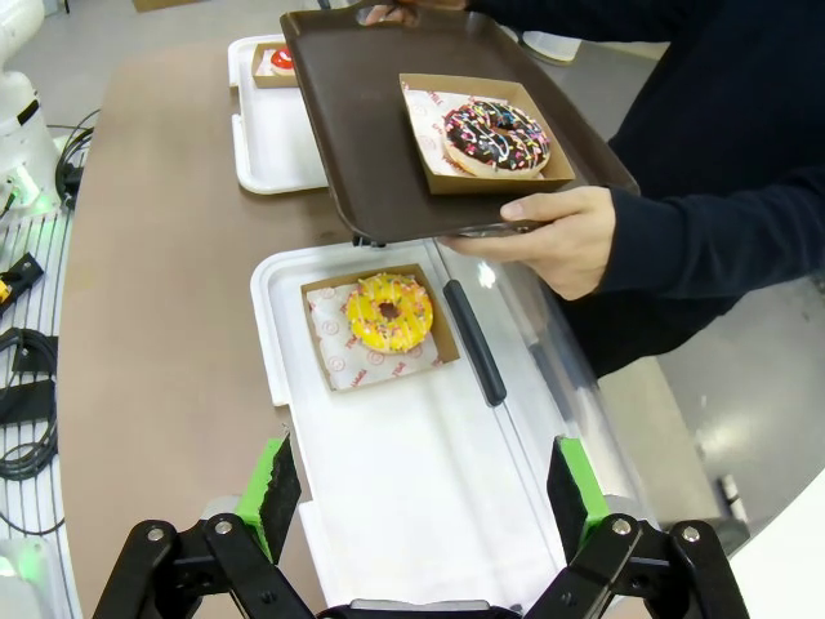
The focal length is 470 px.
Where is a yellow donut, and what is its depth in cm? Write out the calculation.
Location: (388, 308)
Opposite edges: (347, 313), (432, 313)
Size in the image = 432 - 347 = 85 px
Physical size ≈ 9.2 cm
Depth = focal length * physical size / size in the image = 470 * 9.2 / 85 = 50.9 cm
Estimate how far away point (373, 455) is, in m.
0.449
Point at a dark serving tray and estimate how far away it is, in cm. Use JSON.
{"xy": [351, 63], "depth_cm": 46.0}
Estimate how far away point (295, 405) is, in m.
0.455
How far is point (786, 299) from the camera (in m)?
2.191
